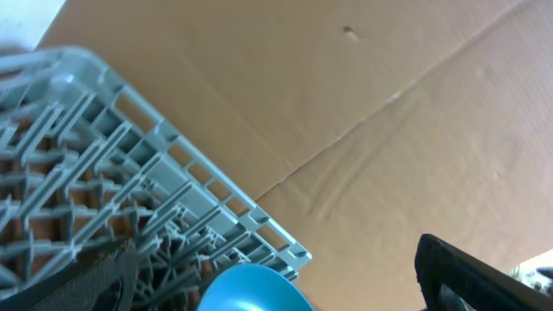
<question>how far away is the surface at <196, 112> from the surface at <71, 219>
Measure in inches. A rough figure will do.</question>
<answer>Just about 9 in.</answer>
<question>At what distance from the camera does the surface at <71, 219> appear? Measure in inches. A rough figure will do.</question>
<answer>Estimated at 12 in.</answer>
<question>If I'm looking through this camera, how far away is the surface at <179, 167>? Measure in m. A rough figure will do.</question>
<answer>Somewhere near 0.42 m.</answer>
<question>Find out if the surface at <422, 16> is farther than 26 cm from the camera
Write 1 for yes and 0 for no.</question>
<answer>1</answer>
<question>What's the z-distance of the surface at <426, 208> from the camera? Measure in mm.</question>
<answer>482 mm from the camera.</answer>
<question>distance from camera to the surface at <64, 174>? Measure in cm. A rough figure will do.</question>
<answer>32 cm or so.</answer>
